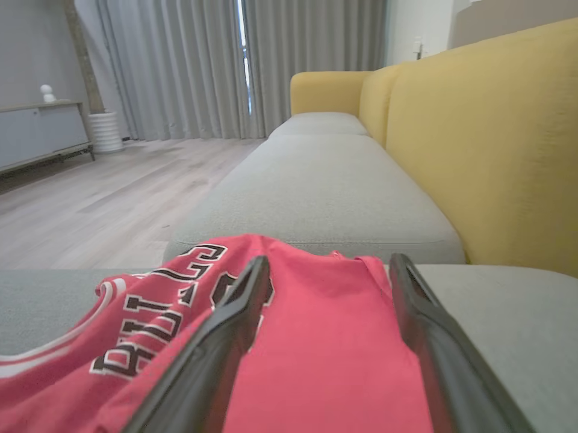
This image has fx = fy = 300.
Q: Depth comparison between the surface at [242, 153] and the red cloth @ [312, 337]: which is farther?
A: The surface at [242, 153] lies farther out.
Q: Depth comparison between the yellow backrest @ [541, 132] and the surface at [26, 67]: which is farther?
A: The surface at [26, 67] lies farther out.
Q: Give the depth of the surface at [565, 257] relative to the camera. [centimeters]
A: 41.0 centimeters from the camera.
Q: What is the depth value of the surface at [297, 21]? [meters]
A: The camera is 3.116 meters from the surface at [297, 21].
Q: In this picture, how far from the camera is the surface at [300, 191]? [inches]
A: 25.5 inches, roughly.
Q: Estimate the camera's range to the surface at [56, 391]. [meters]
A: About 0.194 meters.
